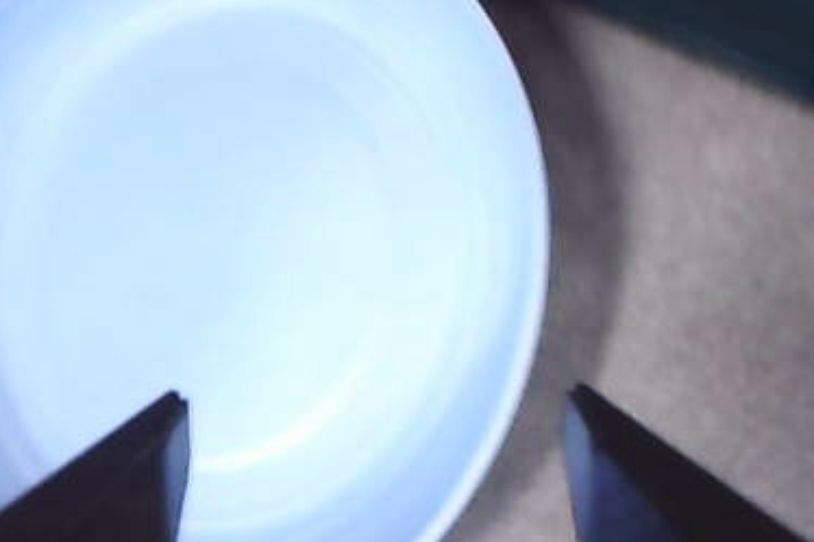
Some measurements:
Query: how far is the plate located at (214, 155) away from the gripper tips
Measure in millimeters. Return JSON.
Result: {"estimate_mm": 170}
